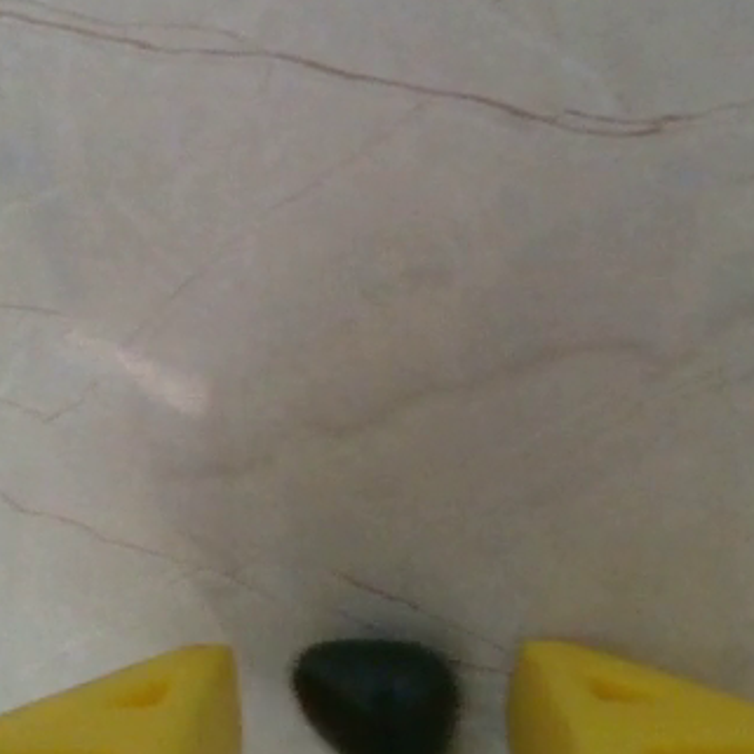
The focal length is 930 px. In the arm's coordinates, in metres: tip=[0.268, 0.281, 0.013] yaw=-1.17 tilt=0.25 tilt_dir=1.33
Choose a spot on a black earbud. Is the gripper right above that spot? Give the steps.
Black earbud: at (384, 717)
Spot straight below the gripper: (377, 691)
Offset right in the picture: about 0.001 m
Offset up in the picture: about 0.000 m
Picture right, in the arm's axes = (cos(yaw), sin(yaw)) = (cos(-1.17), sin(-1.17)) = (0.390, -0.921)
Picture up, in the arm's axes = (-sin(yaw), cos(yaw)) = (0.921, 0.390)
Move = offset right * picture right + offset up * picture up = 0.001 * (0.390, -0.921) + 0.000 * (0.921, 0.390) = (0.000, -0.001) m
Target = tip + move = (0.268, 0.281) + (0.000, -0.001) = (0.268, 0.280) m
Distance to move = sqrt(0.000^2 + (-0.001)^2) = 0.001 m
Lined up (within 0.02 m)? 0.001 < 0.02, so yes
